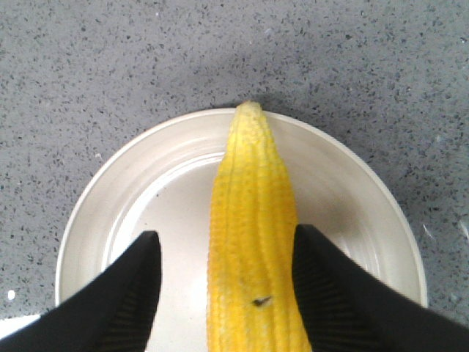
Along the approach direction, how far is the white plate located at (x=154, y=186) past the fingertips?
0.104 metres.
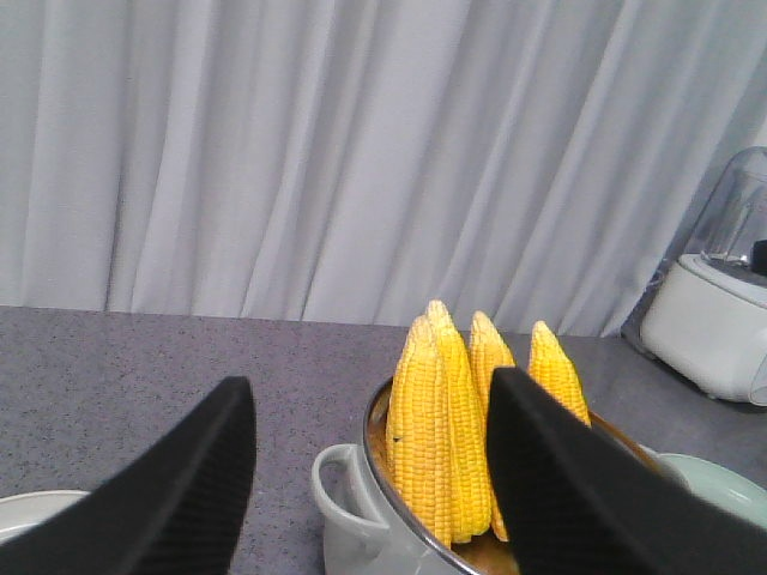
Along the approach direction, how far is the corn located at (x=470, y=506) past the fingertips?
0.236 metres.
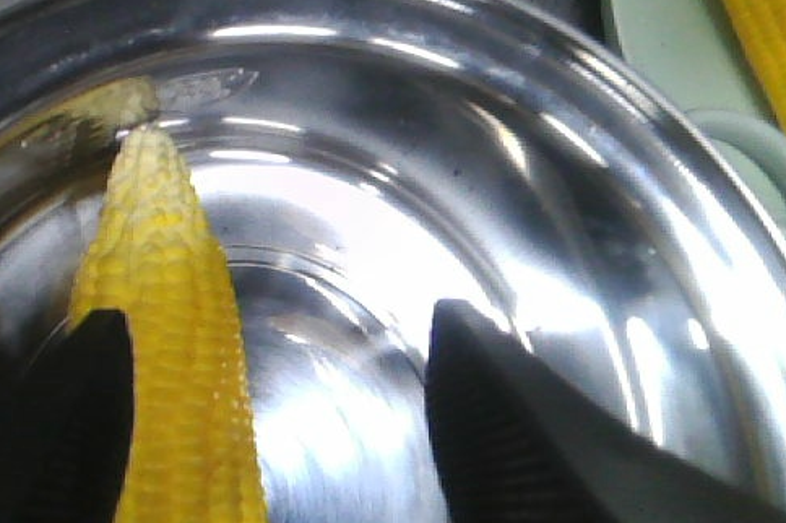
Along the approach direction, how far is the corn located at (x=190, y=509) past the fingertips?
0.032 metres.
